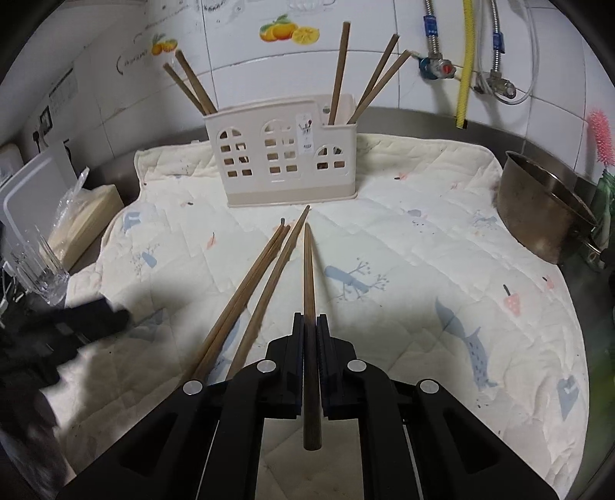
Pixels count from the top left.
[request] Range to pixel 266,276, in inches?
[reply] 9.0
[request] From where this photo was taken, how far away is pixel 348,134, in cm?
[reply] 25.7
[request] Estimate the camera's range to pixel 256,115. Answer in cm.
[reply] 23.5
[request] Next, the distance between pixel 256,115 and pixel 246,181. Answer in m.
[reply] 0.096
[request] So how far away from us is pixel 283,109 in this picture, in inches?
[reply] 9.1
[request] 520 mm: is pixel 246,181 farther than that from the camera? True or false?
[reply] false
